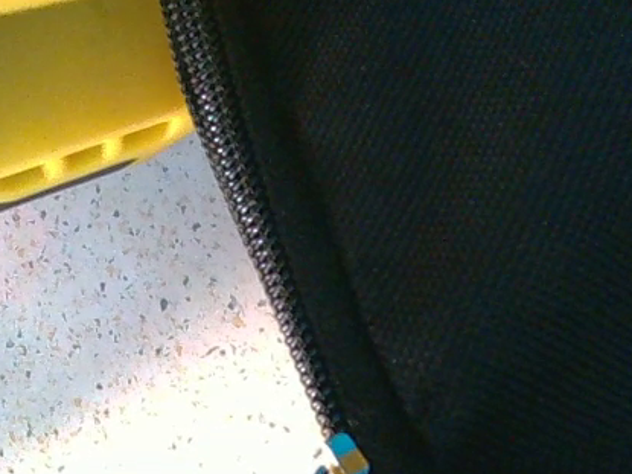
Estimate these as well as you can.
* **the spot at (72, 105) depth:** 99mm
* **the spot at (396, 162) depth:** 103mm
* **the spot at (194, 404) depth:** 193mm
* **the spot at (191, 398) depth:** 194mm
